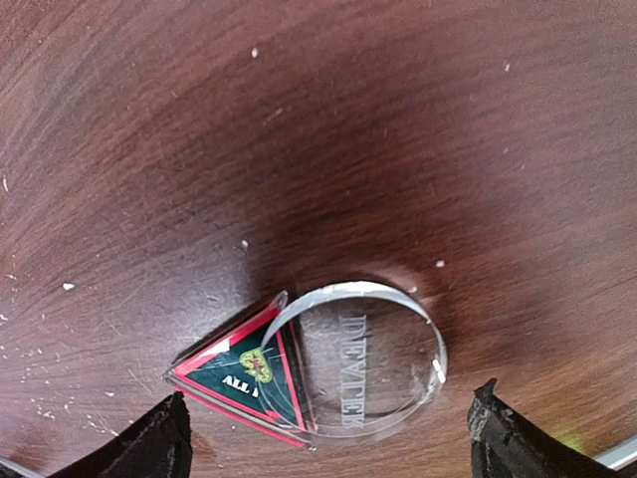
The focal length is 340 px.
### quick q: the point at (505,287) under 50 mm from the cam? Write 1 for yes and 0 for no.
0

### How far apart, point to point, are the point at (505,287) and the point at (338,48) (mm)?
About 89 mm.

### What's the depth of the point at (322,436) in this frame (mm)?
About 121 mm.

